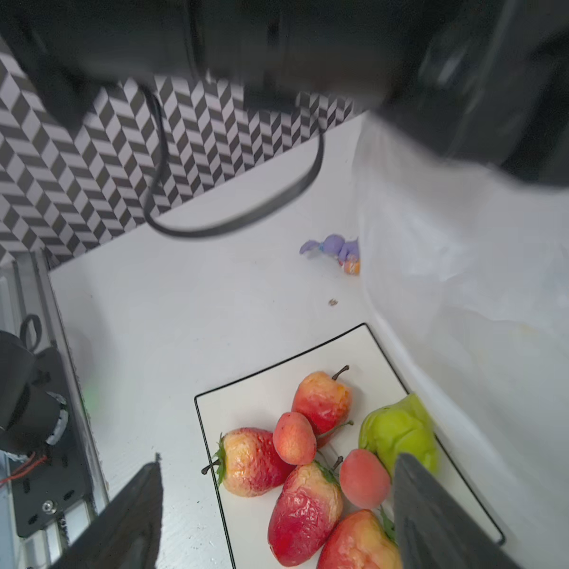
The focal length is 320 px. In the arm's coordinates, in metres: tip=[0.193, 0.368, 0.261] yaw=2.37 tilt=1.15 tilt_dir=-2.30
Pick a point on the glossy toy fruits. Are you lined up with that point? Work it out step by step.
Glossy toy fruits: at (248, 460)
Where the gripper would land if it went straight down: (276, 532)
Offset right in the image ≈ -0.021 m
Offset up in the image ≈ 0.047 m
Image right, in the arm's axes = (cos(yaw), sin(yaw)) = (cos(2.37), sin(2.37)) = (-0.717, 0.697)
Image up, in the arm's axes = (-sin(yaw), cos(yaw)) = (-0.697, -0.717)
Move = offset right × image right + offset up × image up = -0.021 × (-0.717, 0.697) + 0.047 × (-0.697, -0.717) = (-0.018, -0.048) m
Target = tip + move = (0.193, 0.368) + (-0.018, -0.048) = (0.175, 0.320) m
Distance to move = √((-0.018)² + (-0.048)²) = 0.051 m
Lined up (within 0.02 m)? 0.051 ≥ 0.02, so no
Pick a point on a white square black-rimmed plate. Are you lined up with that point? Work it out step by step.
White square black-rimmed plate: at (238, 409)
Where the gripper would land if it went straight down: (276, 532)
Offset right in the image ≈ -0.037 m
Offset up in the image ≈ 0.107 m
Image right, in the arm's axes = (cos(yaw), sin(yaw)) = (cos(2.37), sin(2.37)) = (-0.717, 0.697)
Image up, in the arm's axes = (-sin(yaw), cos(yaw)) = (-0.697, -0.717)
Move = offset right × image right + offset up × image up = -0.037 × (-0.717, 0.697) + 0.107 × (-0.697, -0.717) = (-0.048, -0.103) m
Target = tip + move = (0.193, 0.368) + (-0.048, -0.103) = (0.145, 0.265) m
Distance to move = √((-0.048)² + (-0.103)²) = 0.114 m
Lined up (within 0.02 m)? 0.114 ≥ 0.02, so no
